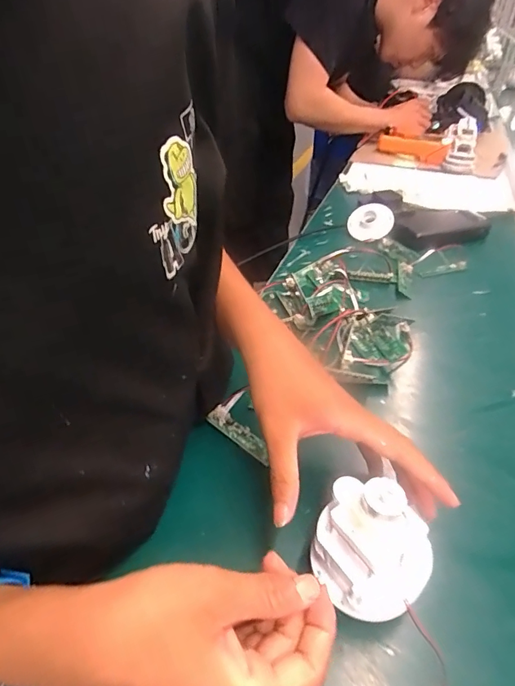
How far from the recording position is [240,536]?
1.059 ft

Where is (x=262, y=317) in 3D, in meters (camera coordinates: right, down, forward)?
(0.004, -0.019, 0.338)

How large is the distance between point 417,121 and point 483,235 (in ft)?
1.515

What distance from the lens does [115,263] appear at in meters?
0.234

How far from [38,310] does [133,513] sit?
144 millimetres

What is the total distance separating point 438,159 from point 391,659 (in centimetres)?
96.0

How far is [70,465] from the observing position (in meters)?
0.248

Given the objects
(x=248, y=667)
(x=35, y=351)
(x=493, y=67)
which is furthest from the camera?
(x=493, y=67)

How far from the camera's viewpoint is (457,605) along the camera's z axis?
0.284 metres

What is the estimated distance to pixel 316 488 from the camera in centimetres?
34.5

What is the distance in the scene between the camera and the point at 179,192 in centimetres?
24.4

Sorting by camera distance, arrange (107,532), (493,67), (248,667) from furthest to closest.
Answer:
(493,67), (107,532), (248,667)

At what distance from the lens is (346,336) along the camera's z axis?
0.464 meters

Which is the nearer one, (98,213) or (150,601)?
(150,601)

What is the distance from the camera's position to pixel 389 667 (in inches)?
10.09

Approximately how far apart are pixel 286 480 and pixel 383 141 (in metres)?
0.963

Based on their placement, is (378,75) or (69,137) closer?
(69,137)

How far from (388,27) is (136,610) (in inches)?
49.16

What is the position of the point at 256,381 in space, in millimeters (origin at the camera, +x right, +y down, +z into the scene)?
(-1, 27, 310)

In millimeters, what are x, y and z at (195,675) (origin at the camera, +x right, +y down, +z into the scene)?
(-26, 141, 187)

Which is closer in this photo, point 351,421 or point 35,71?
point 35,71

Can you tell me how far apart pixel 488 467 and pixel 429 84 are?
66.28 inches

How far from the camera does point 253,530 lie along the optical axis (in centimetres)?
32.7
